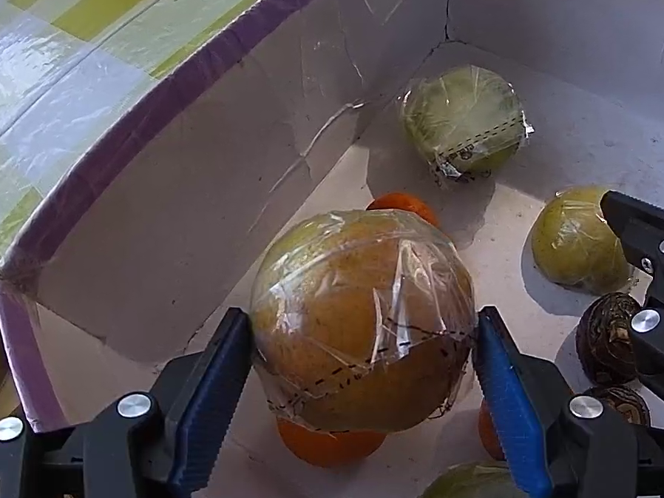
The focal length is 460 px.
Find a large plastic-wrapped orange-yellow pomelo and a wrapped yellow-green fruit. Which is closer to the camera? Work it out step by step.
Large plastic-wrapped orange-yellow pomelo: at (363, 320), depth ≈ 9.7 cm
Wrapped yellow-green fruit: at (574, 243), depth ≈ 19.8 cm
Compare the depths: 9.7 < 19.8
Closer to the camera: large plastic-wrapped orange-yellow pomelo
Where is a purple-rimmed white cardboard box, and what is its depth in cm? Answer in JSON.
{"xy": [230, 61], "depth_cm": 15.4}
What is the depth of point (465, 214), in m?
0.234
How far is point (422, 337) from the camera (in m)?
0.098
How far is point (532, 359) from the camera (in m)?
0.090
